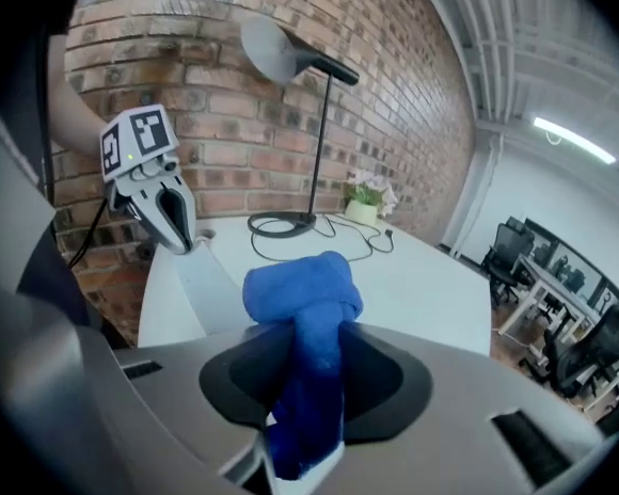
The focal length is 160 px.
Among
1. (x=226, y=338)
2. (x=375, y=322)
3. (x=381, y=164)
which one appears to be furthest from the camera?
(x=381, y=164)

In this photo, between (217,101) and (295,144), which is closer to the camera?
(217,101)

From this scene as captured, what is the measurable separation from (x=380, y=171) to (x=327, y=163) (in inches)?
13.47

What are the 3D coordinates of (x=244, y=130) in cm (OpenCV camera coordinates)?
(-16.6, -28.9, 33.3)

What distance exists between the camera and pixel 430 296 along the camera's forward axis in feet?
0.922

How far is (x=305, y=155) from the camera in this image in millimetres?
458

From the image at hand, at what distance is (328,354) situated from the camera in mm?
96

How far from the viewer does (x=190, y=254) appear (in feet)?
0.672

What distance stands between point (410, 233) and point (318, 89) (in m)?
1.404

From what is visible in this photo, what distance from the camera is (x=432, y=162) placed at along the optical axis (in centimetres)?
99.2

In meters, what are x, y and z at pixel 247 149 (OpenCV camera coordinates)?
(-0.165, -0.250, 0.363)

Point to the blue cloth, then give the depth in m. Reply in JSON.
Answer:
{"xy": [301, 288], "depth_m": 0.106}

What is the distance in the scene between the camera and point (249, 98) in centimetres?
29.1

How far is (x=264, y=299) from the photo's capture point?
0.354 ft

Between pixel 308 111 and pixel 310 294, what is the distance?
512mm

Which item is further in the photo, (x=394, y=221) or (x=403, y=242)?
(x=394, y=221)

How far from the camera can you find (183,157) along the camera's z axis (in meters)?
0.289

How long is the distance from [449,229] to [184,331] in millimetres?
4060
